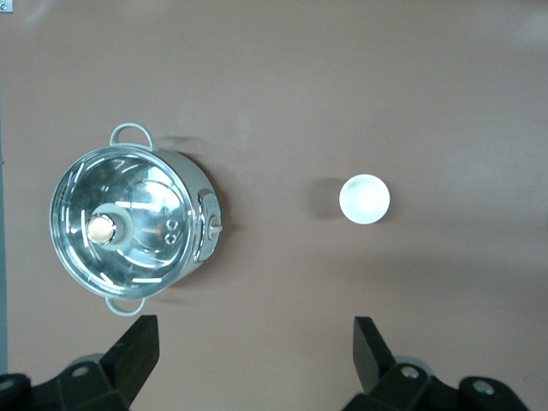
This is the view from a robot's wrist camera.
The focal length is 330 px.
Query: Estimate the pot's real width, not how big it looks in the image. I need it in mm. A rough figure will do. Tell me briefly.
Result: Roughly 265 millimeters.
